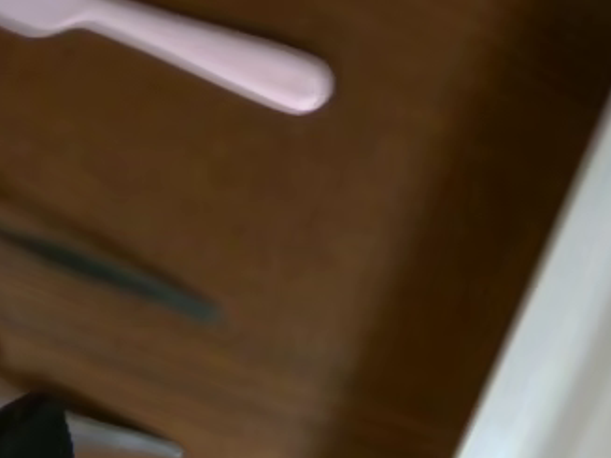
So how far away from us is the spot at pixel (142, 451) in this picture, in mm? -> I'd estimate 264 millimeters.
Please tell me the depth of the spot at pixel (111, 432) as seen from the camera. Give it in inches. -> Approximately 10.3 inches.
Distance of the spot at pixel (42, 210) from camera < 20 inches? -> yes
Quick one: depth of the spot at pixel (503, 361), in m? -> That's 0.211 meters.
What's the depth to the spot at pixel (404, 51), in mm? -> It's roughly 240 millimeters from the lens.
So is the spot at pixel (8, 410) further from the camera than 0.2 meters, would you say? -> no
